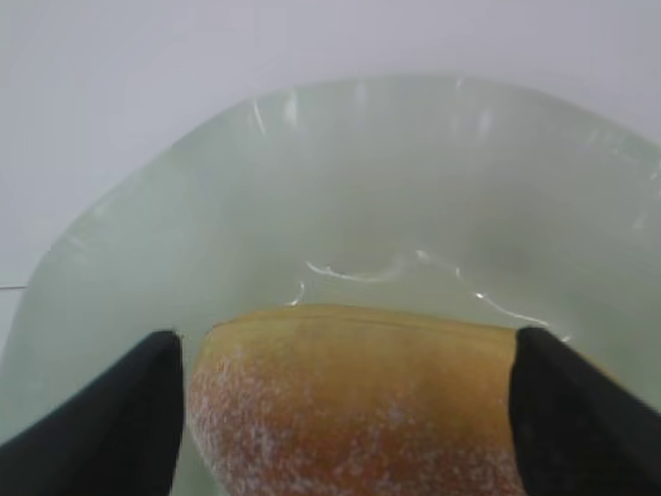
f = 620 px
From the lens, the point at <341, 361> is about 14.8 cm away.
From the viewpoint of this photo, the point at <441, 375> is 14.3 cm away.
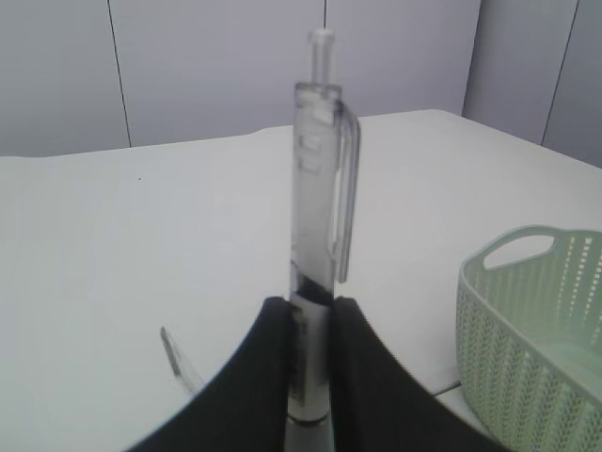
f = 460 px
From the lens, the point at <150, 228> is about 50.6 cm away.
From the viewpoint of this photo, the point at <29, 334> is 35.7 cm away.
